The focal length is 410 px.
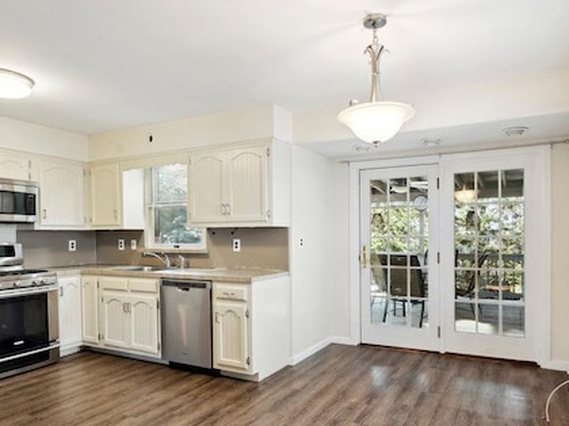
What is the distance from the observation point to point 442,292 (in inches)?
159

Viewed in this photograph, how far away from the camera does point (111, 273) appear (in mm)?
4366

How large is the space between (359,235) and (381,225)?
270 mm

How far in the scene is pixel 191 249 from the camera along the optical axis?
4.63 m

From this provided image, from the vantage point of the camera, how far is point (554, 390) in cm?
289

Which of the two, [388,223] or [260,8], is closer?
[260,8]

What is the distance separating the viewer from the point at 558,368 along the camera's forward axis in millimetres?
3486

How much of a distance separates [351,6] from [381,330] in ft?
11.0

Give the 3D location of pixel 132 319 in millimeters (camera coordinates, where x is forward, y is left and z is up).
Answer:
(4178, 1497, -1067)

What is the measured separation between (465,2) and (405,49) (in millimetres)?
561

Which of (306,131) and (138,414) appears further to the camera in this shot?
(306,131)

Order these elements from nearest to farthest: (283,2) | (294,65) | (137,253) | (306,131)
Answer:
(283,2) < (294,65) < (306,131) < (137,253)

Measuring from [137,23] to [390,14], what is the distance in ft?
4.56

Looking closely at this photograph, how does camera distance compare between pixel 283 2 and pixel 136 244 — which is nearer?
pixel 283 2

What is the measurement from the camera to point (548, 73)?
2.85 meters

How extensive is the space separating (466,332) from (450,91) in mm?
2321

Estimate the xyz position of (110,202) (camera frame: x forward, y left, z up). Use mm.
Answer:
(4849, 1962, 116)

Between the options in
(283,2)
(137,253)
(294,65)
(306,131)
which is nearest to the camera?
(283,2)

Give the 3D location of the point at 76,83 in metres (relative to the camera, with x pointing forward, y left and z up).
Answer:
(3.30, 1.58, 0.99)

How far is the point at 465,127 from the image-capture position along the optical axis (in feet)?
10.7

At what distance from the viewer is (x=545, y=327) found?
357 centimetres

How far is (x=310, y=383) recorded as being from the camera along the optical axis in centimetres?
341

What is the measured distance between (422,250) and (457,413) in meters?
1.77
